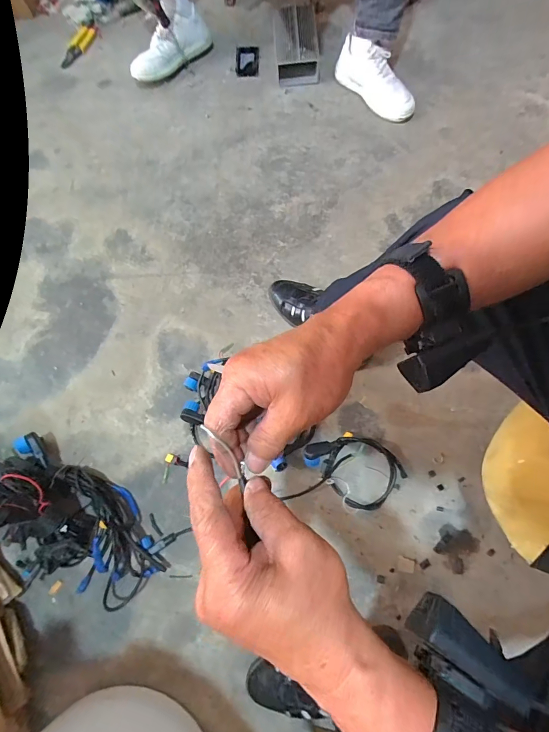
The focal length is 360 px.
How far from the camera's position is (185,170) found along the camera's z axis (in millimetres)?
927

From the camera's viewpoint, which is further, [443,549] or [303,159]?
[303,159]

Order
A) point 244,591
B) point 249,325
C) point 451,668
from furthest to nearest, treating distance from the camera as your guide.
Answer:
point 249,325
point 451,668
point 244,591

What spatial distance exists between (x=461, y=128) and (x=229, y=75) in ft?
2.099

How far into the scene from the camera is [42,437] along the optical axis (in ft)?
2.402

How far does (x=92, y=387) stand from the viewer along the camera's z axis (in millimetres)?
782

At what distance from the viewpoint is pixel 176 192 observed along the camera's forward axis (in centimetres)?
89.4

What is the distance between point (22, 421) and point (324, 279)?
72.1 centimetres

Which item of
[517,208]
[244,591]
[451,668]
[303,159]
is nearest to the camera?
[244,591]

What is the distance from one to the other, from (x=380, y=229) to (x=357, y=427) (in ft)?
1.540

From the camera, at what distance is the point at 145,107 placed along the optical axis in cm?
99.9

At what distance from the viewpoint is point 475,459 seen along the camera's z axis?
71.7 cm

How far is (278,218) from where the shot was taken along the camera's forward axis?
0.876m

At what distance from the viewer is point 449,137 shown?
0.918m

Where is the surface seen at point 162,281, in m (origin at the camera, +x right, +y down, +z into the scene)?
(-0.262, -0.197, 0.843)

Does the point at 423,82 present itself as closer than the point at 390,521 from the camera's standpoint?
No

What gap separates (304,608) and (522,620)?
70.4cm

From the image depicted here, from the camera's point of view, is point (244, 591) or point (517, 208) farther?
point (517, 208)

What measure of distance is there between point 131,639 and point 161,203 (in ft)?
3.051

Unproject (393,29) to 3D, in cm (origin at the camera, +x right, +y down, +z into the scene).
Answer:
(27.5, -78.1, 83.7)

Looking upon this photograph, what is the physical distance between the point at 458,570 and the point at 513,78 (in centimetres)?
118.2

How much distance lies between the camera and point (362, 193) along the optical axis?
87.4 centimetres

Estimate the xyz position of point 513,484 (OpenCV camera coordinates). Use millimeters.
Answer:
(325, 162, 492)
